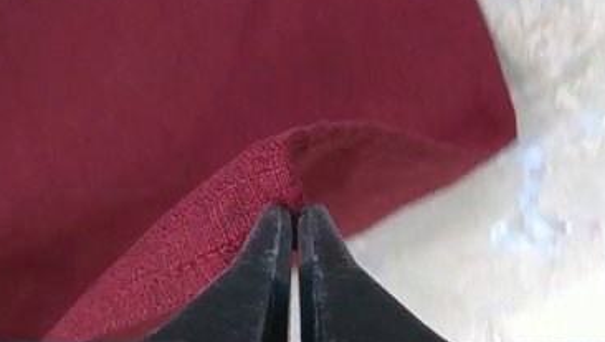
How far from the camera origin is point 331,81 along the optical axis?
35.7 centimetres

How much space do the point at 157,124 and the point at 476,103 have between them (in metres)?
0.17

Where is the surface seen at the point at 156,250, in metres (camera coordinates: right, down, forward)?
(-0.034, 0.018, 0.168)

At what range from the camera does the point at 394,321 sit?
0.287ft

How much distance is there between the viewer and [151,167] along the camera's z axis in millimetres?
386

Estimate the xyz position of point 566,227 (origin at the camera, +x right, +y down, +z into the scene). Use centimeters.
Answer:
(12.4, 2.6, 33.7)

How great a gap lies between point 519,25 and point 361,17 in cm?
7.5

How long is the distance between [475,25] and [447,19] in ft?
0.04

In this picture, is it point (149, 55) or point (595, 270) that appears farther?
point (149, 55)

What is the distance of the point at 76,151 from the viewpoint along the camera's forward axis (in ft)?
1.30

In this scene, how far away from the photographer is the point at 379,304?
93 millimetres

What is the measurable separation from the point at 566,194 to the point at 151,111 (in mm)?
214

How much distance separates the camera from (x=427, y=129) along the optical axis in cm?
34.5

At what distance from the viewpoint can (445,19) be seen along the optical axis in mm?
340

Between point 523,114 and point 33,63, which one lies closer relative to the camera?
point 523,114

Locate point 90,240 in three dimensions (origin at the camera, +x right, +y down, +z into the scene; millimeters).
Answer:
(-118, 38, 400)

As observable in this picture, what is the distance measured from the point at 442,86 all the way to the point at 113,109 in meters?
0.18

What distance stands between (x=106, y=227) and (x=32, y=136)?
0.225 ft

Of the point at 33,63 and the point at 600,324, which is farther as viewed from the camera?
the point at 33,63

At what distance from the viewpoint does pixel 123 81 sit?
1.271 feet

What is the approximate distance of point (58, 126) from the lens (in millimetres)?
400
